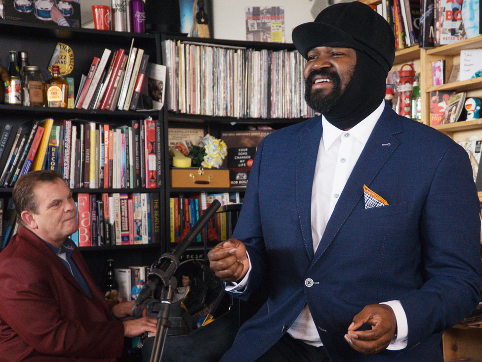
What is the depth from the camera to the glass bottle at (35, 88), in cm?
295.1
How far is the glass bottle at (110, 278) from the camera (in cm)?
315.4
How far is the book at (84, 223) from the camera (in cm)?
300.8
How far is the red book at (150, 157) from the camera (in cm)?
317.8
